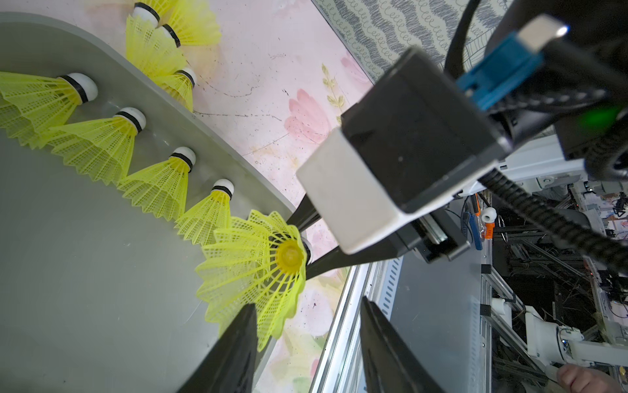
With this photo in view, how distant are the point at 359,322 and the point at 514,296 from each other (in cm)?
77.1

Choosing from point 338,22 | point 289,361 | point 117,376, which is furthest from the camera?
point 338,22

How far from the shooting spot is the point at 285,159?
0.374 meters

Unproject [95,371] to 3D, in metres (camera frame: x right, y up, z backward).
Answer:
(-0.197, -0.156, -0.203)

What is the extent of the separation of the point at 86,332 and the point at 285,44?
47.6cm

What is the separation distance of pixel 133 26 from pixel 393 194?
0.328 meters

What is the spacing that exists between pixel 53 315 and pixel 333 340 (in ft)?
1.103

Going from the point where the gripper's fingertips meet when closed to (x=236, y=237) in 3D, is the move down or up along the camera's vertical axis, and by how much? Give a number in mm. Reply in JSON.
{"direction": "up", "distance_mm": 25}

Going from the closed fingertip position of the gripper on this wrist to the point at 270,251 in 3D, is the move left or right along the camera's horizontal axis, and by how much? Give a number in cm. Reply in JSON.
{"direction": "left", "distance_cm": 2.3}

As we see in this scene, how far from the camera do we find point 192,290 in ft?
0.850

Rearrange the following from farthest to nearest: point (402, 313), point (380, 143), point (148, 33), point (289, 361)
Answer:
1. point (402, 313)
2. point (289, 361)
3. point (148, 33)
4. point (380, 143)

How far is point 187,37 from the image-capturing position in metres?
0.293

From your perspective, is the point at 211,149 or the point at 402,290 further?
the point at 402,290

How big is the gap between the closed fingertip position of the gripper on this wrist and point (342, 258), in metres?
0.049

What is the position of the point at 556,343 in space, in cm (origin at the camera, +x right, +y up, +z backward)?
(84.1, -48.3, -74.7)

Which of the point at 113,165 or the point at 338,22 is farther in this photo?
the point at 338,22

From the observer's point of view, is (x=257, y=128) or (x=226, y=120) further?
(x=257, y=128)

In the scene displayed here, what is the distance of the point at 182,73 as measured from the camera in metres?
0.275

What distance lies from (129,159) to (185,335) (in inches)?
7.42

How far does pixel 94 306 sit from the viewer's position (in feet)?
0.693

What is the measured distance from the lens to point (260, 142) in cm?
35.3

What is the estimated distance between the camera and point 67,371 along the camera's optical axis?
0.634 ft

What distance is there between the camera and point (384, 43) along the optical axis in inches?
22.52

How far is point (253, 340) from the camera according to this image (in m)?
0.085

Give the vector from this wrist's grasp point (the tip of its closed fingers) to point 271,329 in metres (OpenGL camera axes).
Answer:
(-0.020, -0.018, -0.022)

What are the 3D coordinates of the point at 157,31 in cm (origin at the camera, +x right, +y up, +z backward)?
(-18.6, 18.3, -26.9)

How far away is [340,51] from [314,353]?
22.68 inches
